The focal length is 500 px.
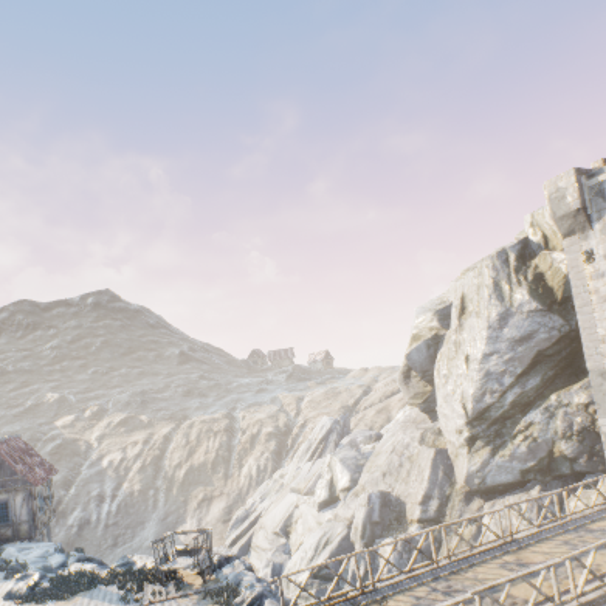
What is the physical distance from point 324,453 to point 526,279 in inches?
1019

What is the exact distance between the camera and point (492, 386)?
29229 mm

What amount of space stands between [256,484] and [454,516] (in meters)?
29.1

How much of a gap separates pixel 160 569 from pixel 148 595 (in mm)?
1102

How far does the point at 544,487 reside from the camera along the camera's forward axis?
2754 centimetres

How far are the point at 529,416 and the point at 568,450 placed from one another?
248 centimetres

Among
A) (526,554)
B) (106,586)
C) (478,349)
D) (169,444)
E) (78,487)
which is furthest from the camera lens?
(169,444)

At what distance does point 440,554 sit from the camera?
2984 cm

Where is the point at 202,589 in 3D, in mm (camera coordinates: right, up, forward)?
(-3489, -9967, 15867)

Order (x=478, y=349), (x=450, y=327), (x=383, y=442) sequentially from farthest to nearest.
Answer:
(x=383, y=442) → (x=450, y=327) → (x=478, y=349)

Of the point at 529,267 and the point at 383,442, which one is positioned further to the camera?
the point at 383,442

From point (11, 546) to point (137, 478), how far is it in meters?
34.3

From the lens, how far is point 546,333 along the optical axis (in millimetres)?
27917

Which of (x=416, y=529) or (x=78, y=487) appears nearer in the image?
(x=416, y=529)

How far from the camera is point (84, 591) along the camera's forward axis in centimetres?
1701

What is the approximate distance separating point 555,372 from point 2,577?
2945cm

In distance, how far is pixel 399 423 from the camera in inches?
1672

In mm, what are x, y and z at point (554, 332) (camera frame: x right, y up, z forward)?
(13220, -1821, 27669)

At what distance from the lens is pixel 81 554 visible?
70.5ft

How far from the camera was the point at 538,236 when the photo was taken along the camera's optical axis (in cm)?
3170

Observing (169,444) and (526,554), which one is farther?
(169,444)

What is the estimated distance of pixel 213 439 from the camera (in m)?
65.3

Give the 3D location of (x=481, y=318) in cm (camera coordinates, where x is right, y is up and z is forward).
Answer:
(1059, -120, 3103)
